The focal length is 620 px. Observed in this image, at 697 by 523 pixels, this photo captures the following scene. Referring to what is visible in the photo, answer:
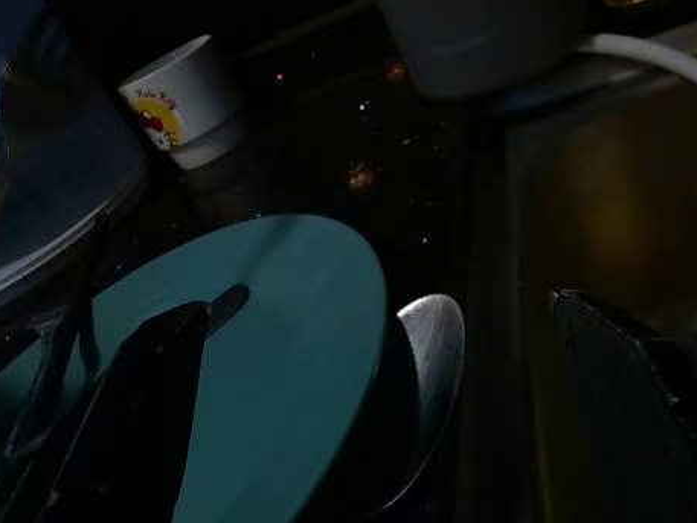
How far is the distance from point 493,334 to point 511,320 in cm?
1.4

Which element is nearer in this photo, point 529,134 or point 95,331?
point 95,331

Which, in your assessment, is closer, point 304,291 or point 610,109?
point 304,291

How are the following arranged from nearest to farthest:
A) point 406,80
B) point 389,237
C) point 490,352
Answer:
point 490,352, point 389,237, point 406,80

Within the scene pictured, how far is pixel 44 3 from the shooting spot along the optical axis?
47.2 centimetres

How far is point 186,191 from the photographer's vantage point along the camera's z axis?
453mm

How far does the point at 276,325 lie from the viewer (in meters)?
0.222

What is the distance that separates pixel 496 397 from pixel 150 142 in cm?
40.2

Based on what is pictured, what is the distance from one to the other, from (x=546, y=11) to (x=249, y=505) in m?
0.292

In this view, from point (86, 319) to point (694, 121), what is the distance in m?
0.343

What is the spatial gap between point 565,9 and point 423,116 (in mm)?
97

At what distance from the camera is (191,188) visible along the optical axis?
0.452m

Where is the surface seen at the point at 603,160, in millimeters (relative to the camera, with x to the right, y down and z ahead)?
(145, -58, 352)

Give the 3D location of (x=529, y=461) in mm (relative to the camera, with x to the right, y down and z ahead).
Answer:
(54, 60, 189)

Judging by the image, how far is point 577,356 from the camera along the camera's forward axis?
0.099m

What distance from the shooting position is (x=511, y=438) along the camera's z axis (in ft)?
0.627

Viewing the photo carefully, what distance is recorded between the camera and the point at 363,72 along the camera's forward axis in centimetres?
48.5

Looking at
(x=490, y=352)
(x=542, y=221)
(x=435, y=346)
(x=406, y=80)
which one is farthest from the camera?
(x=406, y=80)

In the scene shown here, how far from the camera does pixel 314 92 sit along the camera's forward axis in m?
0.503

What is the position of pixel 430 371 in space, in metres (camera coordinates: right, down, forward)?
(0.021, 0.029, 0.164)

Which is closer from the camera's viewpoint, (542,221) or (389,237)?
(389,237)

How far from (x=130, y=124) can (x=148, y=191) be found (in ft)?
0.199

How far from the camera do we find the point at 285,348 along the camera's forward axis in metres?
0.204
